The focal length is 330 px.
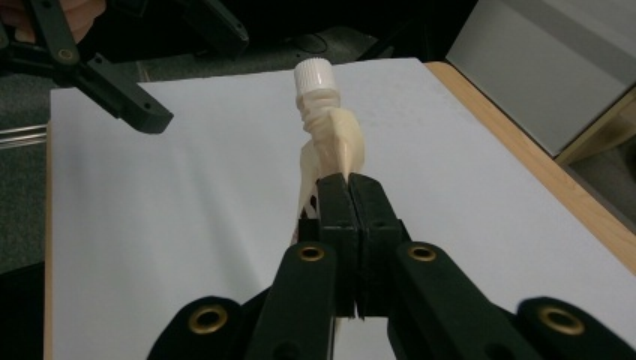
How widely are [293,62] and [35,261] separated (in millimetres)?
1220

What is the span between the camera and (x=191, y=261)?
26.6cm

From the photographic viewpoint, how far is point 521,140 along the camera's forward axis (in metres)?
0.475

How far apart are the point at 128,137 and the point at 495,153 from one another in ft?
1.418

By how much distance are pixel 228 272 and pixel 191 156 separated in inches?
5.25

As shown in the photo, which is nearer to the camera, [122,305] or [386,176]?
[122,305]

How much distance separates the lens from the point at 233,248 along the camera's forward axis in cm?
27.9

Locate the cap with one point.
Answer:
[314, 74]

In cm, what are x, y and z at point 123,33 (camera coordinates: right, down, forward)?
(-74.7, -56.3, 124.7)

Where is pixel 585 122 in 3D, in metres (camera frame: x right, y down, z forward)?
(0.994, -0.213, 1.198)

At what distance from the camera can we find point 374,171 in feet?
1.189

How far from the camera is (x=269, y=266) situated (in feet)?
0.900

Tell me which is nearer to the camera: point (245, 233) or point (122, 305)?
point (122, 305)

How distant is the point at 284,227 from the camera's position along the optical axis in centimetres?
30.0

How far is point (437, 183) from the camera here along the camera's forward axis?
1.205 ft

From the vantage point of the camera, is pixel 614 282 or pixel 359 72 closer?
pixel 614 282

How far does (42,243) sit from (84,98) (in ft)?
2.528

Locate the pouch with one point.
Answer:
(330, 141)

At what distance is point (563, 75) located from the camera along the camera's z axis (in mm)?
1219
